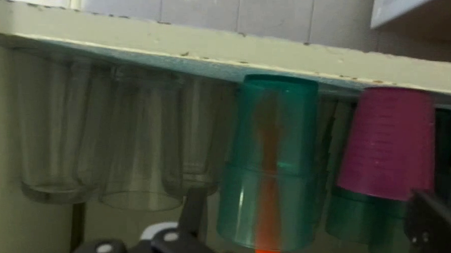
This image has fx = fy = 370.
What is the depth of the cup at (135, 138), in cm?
40.2
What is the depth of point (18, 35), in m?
0.238
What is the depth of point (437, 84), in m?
0.275
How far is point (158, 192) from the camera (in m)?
0.419
